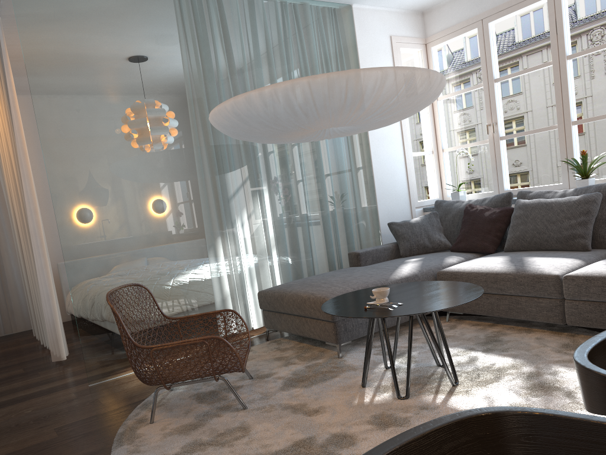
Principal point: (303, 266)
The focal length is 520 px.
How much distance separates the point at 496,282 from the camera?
11.3 feet

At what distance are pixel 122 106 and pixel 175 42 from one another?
67 centimetres

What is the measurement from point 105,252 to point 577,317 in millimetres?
3077

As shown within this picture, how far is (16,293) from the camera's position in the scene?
5.95 metres

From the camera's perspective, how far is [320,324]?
3508 mm

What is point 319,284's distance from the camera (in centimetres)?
383

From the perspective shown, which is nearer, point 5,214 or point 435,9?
point 435,9

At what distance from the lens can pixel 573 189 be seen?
391cm

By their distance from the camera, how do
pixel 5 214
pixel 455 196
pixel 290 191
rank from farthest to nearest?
pixel 5 214
pixel 455 196
pixel 290 191

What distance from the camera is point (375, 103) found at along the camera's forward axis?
2783 millimetres

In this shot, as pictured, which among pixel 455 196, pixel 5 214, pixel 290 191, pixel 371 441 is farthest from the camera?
pixel 5 214

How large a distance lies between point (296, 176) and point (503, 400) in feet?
9.02

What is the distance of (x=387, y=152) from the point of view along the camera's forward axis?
516cm

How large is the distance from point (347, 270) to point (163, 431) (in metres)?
2.14

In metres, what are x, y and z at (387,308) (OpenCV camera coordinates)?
(0.41, 0.20, 2.55)

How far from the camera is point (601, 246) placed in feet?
11.9

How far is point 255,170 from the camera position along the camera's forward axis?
4.34 m

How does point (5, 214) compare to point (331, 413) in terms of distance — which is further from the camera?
point (5, 214)

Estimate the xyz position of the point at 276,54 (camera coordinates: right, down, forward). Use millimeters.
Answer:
(-223, -1792, 4427)

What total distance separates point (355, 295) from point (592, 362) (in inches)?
78.6

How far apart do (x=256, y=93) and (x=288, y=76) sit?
6.46ft

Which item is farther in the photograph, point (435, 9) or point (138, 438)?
point (435, 9)

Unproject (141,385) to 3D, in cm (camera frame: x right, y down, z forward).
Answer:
(-107, 79, 346)
